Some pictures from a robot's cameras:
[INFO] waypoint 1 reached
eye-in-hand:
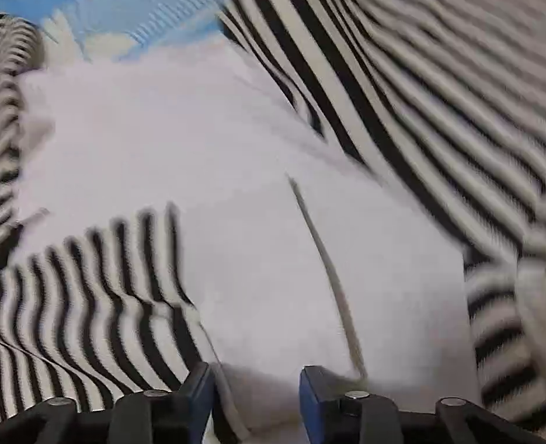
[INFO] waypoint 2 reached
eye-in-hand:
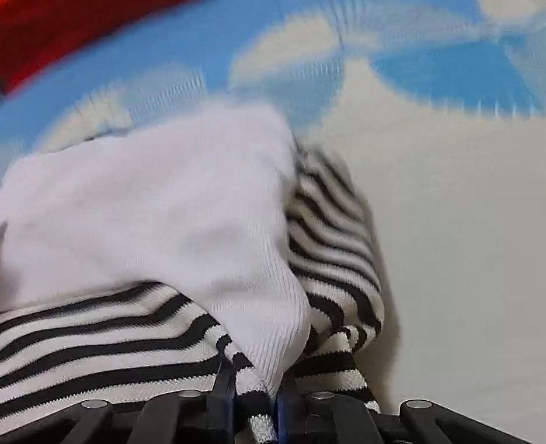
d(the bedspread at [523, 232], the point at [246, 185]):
0.157 m.
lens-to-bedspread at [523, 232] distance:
0.219 m.
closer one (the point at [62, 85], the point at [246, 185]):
The point at [246, 185].
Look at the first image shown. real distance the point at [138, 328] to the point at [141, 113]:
0.135 m.
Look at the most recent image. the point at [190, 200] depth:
0.194 m.
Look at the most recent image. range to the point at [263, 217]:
0.174 m.
